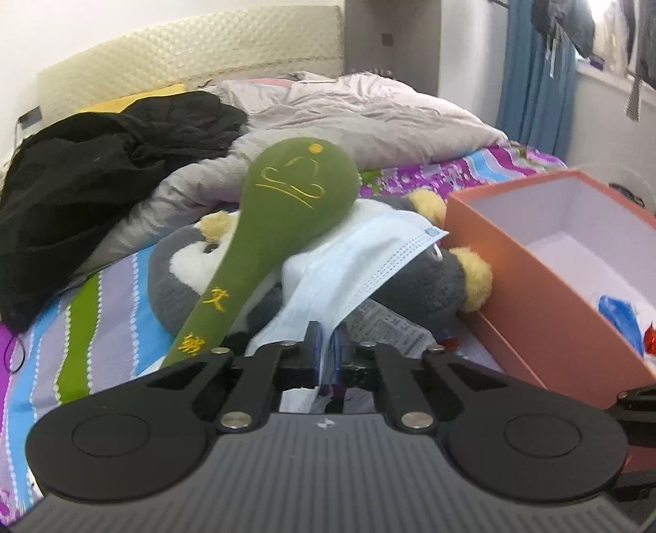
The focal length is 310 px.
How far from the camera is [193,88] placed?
1.356m

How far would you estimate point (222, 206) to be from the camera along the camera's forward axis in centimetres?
43.8

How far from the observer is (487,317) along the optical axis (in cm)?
26.7

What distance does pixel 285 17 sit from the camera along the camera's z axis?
135.2 centimetres

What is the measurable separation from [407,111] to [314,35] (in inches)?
47.33

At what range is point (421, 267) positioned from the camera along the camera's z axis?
234mm

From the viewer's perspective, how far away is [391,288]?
22.8cm

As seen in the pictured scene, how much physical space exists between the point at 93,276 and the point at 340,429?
44.7 cm

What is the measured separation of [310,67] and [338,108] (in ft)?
3.590

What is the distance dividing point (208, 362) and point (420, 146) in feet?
1.913

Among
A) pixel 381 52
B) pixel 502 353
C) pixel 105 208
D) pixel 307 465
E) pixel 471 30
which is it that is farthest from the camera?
pixel 381 52

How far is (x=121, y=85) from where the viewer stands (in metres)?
1.151

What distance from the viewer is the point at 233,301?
0.211 meters

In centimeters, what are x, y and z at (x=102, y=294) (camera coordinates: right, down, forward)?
(-30.0, 4.8, 32.7)

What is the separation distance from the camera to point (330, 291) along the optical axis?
0.165 meters

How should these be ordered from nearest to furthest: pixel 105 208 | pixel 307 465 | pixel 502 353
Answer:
pixel 307 465 → pixel 502 353 → pixel 105 208

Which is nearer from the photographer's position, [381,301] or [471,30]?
[381,301]

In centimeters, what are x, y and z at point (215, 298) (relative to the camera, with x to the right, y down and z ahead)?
(-7.9, 2.8, 20.6)

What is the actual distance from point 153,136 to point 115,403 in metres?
0.500

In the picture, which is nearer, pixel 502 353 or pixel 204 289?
pixel 204 289

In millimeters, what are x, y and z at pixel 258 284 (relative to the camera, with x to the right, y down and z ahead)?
(-52, 20, 229)

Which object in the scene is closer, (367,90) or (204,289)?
(204,289)

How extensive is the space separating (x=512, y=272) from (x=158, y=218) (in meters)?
0.436
